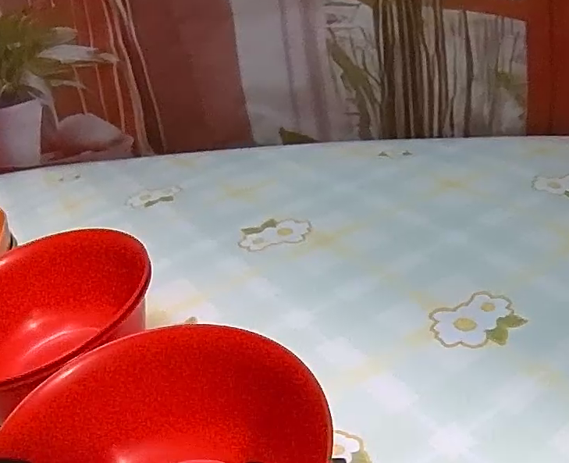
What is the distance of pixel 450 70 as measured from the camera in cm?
52.6

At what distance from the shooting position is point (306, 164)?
1.546ft

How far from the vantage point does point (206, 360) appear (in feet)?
0.60

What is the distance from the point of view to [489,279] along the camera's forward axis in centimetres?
29.4

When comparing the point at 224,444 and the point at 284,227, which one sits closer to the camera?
the point at 224,444

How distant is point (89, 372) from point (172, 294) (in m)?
0.15

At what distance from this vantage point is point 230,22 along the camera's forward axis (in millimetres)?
567

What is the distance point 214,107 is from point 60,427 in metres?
0.49

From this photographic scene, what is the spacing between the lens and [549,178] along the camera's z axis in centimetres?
39.2

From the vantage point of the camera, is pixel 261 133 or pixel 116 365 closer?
pixel 116 365

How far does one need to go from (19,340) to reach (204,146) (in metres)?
0.40

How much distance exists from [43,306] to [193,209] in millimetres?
155

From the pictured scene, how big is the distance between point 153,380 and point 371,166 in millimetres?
304

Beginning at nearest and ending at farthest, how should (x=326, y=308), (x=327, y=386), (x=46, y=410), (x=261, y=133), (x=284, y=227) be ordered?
(x=46, y=410), (x=327, y=386), (x=326, y=308), (x=284, y=227), (x=261, y=133)

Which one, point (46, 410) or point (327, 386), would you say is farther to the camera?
point (327, 386)

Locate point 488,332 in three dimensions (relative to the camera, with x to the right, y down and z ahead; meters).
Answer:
(0.096, 0.045, 0.258)

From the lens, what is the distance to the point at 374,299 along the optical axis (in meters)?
0.29

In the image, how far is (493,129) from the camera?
0.53 m

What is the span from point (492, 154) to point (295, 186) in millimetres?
160

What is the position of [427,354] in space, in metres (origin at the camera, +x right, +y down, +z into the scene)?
(0.064, 0.054, 0.251)

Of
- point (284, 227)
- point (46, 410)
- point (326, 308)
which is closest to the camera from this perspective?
point (46, 410)

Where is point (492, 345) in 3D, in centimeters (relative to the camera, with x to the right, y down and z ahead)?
(9.5, 4.9, 24.9)

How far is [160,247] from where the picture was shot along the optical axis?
1.245ft
